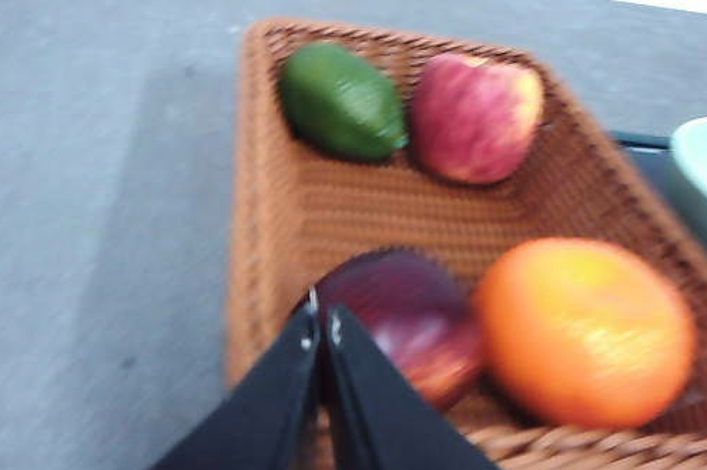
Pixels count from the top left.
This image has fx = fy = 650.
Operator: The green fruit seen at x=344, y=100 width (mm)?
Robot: 56 mm
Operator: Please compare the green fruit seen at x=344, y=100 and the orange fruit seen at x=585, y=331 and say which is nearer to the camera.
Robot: the orange fruit
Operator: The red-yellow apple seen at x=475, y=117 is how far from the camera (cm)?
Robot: 33.8 cm
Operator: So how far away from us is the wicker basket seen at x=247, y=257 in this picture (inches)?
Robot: 8.9 in
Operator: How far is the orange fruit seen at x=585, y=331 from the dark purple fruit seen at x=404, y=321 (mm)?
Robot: 64 mm
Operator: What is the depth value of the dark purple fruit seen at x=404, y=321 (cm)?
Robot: 20.8 cm
